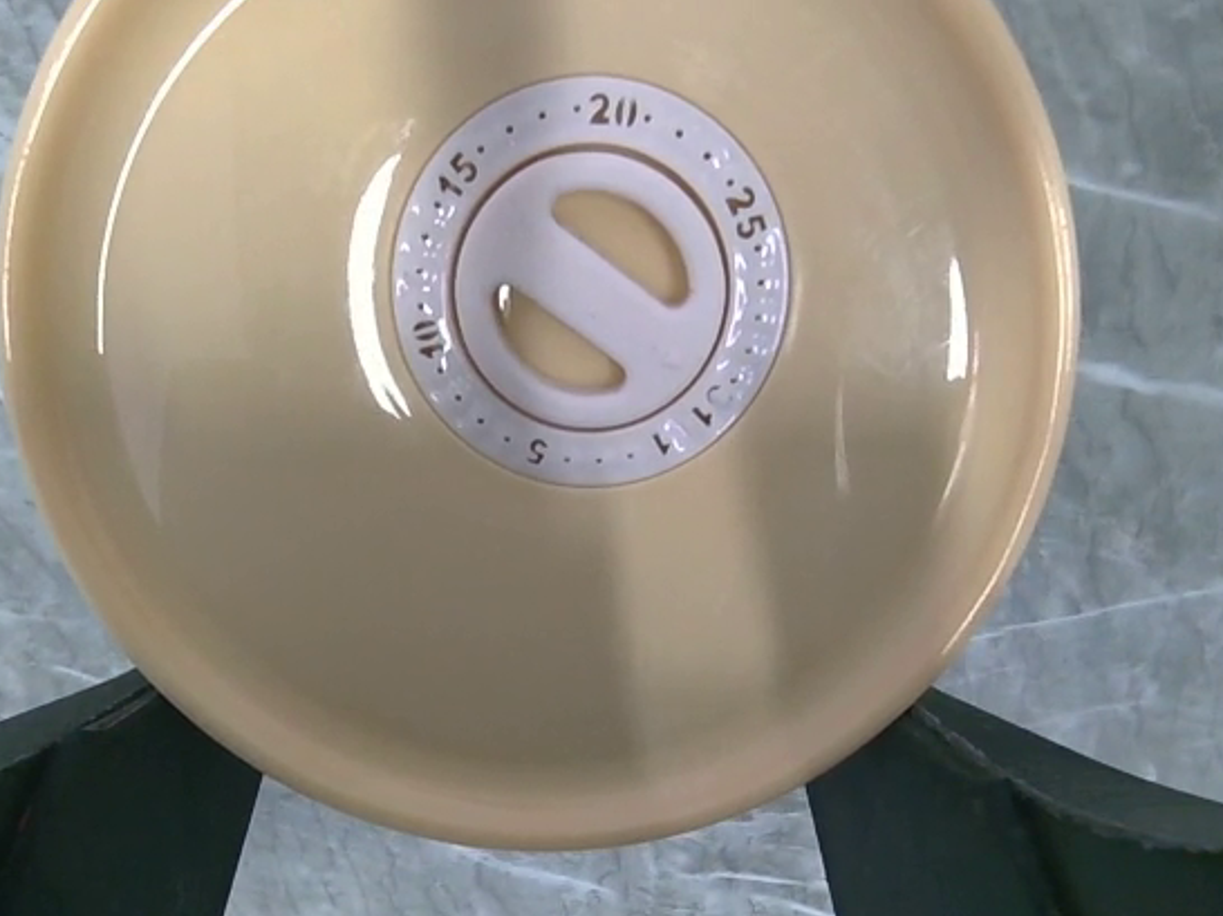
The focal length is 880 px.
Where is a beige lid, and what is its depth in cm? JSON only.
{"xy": [536, 395], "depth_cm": 9.4}
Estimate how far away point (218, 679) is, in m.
0.093
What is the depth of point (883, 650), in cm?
9.5
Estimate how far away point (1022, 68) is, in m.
0.083
